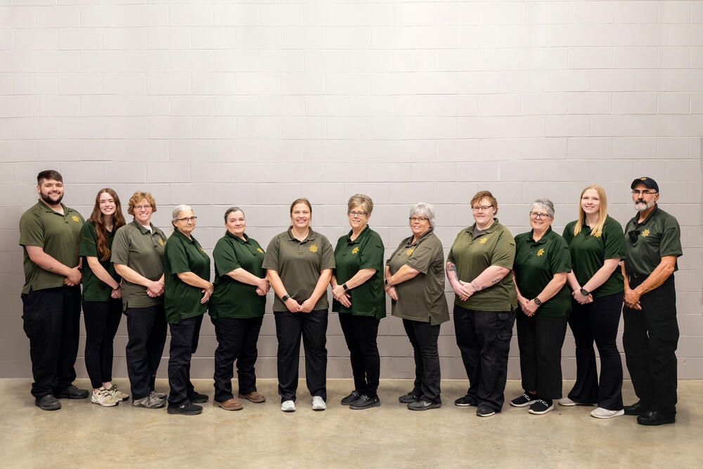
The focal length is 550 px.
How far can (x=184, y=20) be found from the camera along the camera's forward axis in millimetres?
4695

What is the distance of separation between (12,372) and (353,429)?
320 cm

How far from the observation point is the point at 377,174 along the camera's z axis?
4.73 metres

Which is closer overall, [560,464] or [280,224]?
[560,464]

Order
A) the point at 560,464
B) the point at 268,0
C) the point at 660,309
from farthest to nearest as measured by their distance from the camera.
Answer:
the point at 268,0 > the point at 660,309 > the point at 560,464

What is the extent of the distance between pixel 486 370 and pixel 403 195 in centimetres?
162

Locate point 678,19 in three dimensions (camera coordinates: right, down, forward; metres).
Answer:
(2.74, -1.80, 4.63)

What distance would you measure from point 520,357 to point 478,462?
1.15 m

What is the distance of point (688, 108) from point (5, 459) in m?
5.58

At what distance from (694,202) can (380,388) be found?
307 cm

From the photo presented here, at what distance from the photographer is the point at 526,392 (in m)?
4.14

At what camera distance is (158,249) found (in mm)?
4023

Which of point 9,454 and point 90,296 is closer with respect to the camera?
point 9,454

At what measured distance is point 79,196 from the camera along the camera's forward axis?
4758 mm

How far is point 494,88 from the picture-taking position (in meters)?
4.70

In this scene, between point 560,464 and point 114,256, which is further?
point 114,256

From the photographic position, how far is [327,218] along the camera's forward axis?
4750 mm

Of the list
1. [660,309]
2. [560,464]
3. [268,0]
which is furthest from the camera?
[268,0]

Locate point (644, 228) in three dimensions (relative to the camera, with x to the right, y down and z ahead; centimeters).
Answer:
(201, -4, 379)

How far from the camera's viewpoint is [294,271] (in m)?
3.95

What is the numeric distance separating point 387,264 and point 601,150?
6.97 feet

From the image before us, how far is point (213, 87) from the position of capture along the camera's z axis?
4.73 m

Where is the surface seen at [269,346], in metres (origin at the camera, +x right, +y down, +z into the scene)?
(-0.72, 0.98, 4.85)
